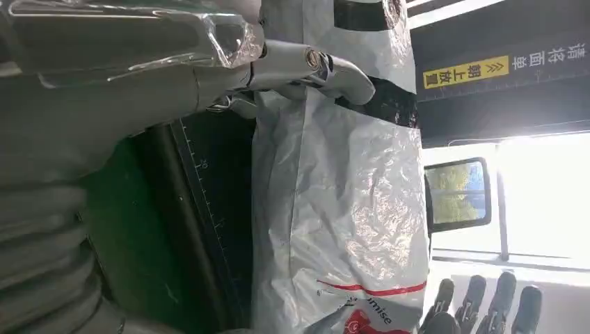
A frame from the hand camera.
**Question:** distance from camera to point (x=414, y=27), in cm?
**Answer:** 35.4 centimeters

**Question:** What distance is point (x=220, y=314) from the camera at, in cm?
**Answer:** 20.1 centimeters

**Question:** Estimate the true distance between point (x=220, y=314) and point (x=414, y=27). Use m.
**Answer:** 0.363 meters

